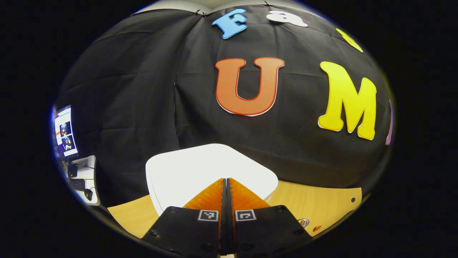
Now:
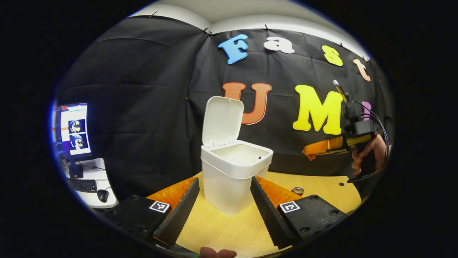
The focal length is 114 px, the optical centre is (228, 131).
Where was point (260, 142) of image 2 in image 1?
[268, 142]
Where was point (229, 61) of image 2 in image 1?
[224, 36]
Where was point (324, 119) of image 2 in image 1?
[360, 116]
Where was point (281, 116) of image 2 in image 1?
[299, 106]
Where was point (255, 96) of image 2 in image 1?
[261, 74]
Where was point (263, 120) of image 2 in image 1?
[274, 111]
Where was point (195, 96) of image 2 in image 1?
[183, 81]
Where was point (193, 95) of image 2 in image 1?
[181, 80]
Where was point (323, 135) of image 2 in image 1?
[357, 140]
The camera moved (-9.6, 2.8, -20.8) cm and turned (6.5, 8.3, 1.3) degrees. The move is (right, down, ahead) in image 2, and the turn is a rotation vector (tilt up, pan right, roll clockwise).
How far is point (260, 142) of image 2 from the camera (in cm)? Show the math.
Match in image 1: (268, 142)
Lens distortion: small
Corrected for the turn = (268, 142) rotated by (-6.5, -8.3, -1.3) degrees = (251, 154)
Disparity in y = 154 - 142 = 12 px
Pixels from centre = 154 - 131 = 23 px
Depth = (focal length × move down - pixels from centre × move ahead) / disparity = (114 × 2.8 - 23 × (-20.8)) / 12 = (319.2 - (-478.4)) / 12 = 797.6 / 12 = 66.5 cm
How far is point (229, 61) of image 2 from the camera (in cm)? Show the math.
Match in image 1: (224, 36)
Lens distortion: too large to triangulate
Depth by eye ≈ 66.6 cm
